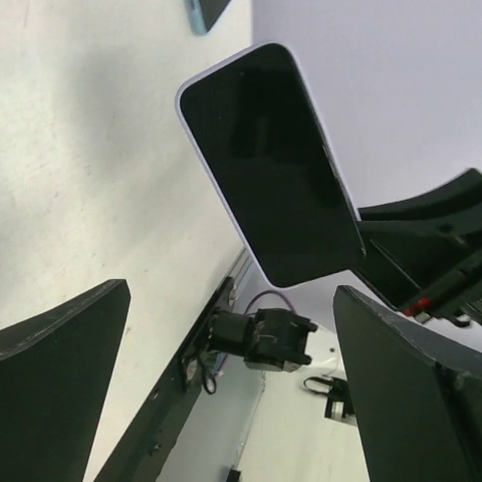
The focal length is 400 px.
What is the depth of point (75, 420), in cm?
10.6
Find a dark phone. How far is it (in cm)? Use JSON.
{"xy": [248, 114], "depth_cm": 21.9}
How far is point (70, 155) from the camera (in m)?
0.28
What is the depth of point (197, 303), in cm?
55.3
